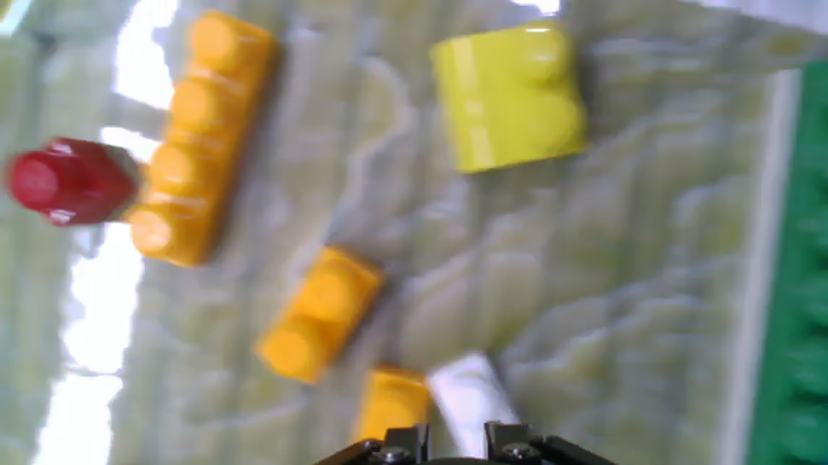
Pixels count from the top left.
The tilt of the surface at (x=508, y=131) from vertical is 87°.
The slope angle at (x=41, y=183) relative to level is 9°.
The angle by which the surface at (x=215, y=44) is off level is 15°.
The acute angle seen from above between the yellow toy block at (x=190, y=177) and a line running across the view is 71°.
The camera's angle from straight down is 6°.
